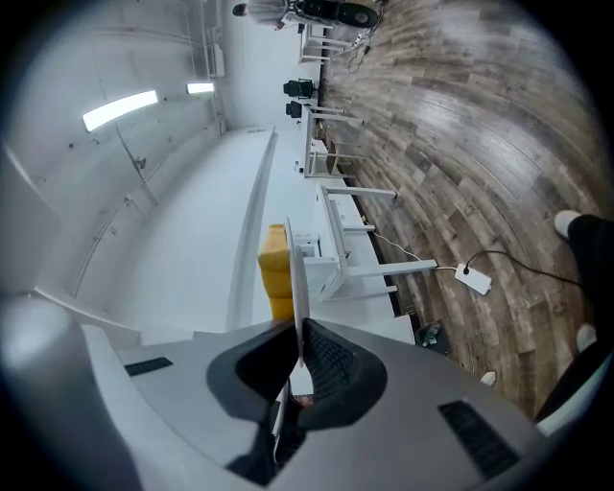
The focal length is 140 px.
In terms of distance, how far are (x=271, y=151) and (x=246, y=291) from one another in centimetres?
299.2

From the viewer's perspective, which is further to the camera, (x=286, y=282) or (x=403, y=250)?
(x=403, y=250)

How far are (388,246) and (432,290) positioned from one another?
24.42 inches

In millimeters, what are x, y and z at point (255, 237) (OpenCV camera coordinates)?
(-548, -87, 1512)

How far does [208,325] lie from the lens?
0.86 meters

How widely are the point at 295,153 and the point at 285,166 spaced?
2.029 feet

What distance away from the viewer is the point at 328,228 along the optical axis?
33.25 inches

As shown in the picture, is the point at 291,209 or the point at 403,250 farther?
the point at 291,209

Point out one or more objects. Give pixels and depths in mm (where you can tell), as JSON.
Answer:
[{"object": "bread", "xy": [274, 272], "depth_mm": 96}, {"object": "plate", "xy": [296, 272]}]

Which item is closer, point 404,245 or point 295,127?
point 404,245

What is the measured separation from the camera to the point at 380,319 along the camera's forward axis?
1.06 metres

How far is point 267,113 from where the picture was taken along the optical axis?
338.8 cm

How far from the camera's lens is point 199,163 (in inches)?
89.43

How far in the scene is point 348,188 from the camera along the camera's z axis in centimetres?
114.8

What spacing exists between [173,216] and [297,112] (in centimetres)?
386.0

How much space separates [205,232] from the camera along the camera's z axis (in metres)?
1.32

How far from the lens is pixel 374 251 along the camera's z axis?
4.817 ft

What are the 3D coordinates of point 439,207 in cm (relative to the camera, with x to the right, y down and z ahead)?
(90.1, -25.6, 76.0)
